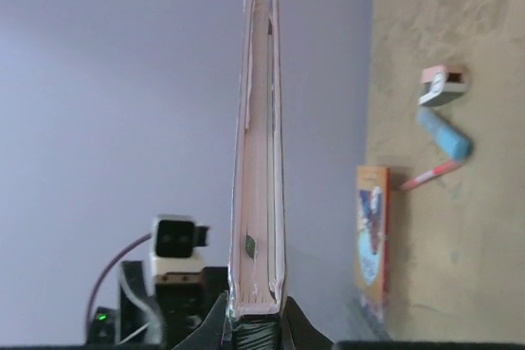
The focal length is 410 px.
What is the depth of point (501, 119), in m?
0.362
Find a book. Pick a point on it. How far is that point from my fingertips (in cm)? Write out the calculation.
Where the fingertips would meet: pixel (258, 298), depth ≈ 14.6 cm
Book: pixel (373, 175), depth ≈ 60.6 cm
Ahead = object depth - fingertip depth = 60.6 - 14.6 = 46.0 cm
Right of the fingertips ≈ 16.3 cm
Down from the fingertips ≈ -6.8 cm
Straight-line distance = sqrt(ahead^2 + right^2 + down^2) = sqrt(46.0^2 + 16.3^2 + (-6.8)^2) = 49.3 cm
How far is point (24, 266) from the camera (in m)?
0.787
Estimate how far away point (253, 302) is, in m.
0.101
